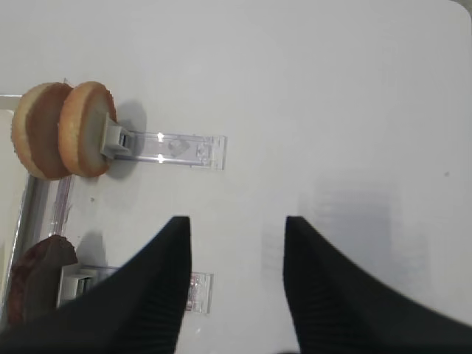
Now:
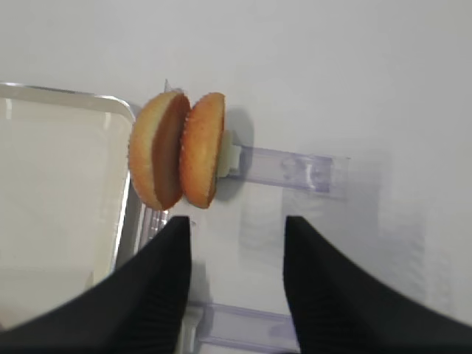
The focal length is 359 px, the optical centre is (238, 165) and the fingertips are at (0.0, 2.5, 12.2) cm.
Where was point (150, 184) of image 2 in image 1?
[27, 152]
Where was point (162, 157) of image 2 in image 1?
[40, 132]
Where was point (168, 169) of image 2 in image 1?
[47, 143]
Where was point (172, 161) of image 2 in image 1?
[52, 137]
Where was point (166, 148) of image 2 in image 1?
[44, 125]
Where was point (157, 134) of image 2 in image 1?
[31, 111]
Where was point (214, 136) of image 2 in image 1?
[78, 111]
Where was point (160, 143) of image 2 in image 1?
[36, 120]
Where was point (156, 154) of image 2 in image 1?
[32, 128]
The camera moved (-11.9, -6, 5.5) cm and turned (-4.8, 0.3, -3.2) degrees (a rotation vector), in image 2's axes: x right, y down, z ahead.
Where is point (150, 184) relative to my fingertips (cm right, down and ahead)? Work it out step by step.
Same point in image 1: (27, 152)
Lens distortion: small
With the camera's turn undone = (27, 152) rotated by (4.8, -0.3, 3.2) degrees = (25, 110)
Shift in x = 25 − 150 = -125 px
Pixels from centre = 25 − 238 = -213 px
Depth = (focal length × move right − pixels from centre × move ahead) / shift = (359 × (-11.9) − (-213) × 5.5) / (-125) = (-4272.1 − (-1171.5)) / (-125) = -3100.6 / (-125) = 24.8 cm
Right of the camera = (x − centre x) × depth / focal length = (150 − 238) × 24.8 / 359 = -6.1 cm
Down from the camera = (y − centre y) × depth / focal length = (184 − 165) × 24.8 / 359 = 1.3 cm
From the fingertips = (right, down, depth) − fingertips = (-6.1, 1.3, 24.8) − (0.0, 2.5, 12.2) = (-6.1, -1.2, 12.6) cm
Between the fingers? no
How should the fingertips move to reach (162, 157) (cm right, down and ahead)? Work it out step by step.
Same point in image 1: (40, 132)
Lens distortion: small
With the camera's turn undone = (40, 132) rotated by (4.8, -0.3, 3.2) degrees = (38, 90)
Shift in x = 38 − 162 = -124 px
Pixels from centre = 38 − 238 = -200 px
Depth = (focal length × move right − pixels from centre × move ahead) / shift = (359 × (-11.9) − (-200) × 5.5) / (-124) = (-4272.1 − (-1100)) / (-124) = -3172.1 / (-124) = 25.6 cm
Right of the camera = (x − centre x) × depth / focal length = (162 − 238) × 25.6 / 359 = -5.4 cm
Down from the camera = (y − centre y) × depth / focal length = (157 − 165) × 25.6 / 359 = -0.6 cm
From the fingertips = (right, down, depth) − fingertips = (-5.4, -0.6, 25.6) − (0.0, 2.5, 12.2) = (-5.4, -3.1, 13.4) cm
Between the fingers? no
